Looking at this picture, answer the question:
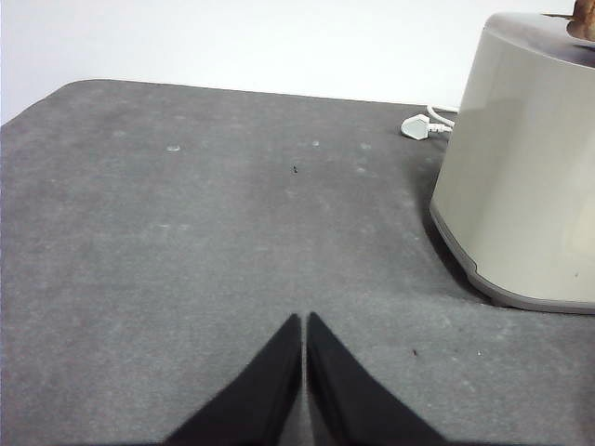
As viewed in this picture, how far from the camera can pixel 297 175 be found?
1.547ft

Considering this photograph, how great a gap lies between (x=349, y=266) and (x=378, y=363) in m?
0.10

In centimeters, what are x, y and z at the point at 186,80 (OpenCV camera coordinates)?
(-19.6, -23.8, 70.3)

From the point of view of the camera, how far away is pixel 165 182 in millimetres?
430

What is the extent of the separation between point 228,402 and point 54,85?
77.4cm

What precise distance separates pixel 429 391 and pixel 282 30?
59.4 cm

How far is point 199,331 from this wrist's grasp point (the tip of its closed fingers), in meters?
0.17

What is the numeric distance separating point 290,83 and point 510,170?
20.30 inches

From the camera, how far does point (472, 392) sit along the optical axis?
0.25 metres

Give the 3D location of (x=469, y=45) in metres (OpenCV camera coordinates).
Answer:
(0.273, -0.295, 0.704)

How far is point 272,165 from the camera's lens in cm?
48.6

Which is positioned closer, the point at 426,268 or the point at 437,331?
the point at 437,331

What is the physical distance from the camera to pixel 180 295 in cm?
29.7

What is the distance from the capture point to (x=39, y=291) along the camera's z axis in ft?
0.95

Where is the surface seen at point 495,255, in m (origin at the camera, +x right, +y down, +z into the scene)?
(0.132, 0.023, 0.294)

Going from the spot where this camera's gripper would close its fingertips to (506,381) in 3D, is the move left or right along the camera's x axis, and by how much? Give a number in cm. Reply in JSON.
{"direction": "right", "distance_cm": 12.3}

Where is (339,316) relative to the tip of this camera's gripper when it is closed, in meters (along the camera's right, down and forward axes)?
(0.024, 0.035, 0.171)

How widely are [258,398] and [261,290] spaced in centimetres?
23.3

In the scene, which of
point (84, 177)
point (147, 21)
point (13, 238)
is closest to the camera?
point (13, 238)

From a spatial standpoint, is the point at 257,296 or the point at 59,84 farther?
the point at 59,84

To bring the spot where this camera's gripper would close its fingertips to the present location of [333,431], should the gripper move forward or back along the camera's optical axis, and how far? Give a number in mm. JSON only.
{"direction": "back", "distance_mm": 44}

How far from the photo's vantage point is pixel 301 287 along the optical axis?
316 mm

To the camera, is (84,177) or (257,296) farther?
(84,177)

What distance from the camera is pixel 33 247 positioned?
32.6 centimetres

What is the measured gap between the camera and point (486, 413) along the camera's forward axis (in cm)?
24.1

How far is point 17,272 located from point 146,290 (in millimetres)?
94

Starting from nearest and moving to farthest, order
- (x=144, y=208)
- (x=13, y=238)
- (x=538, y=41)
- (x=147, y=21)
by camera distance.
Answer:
(x=538, y=41), (x=13, y=238), (x=144, y=208), (x=147, y=21)
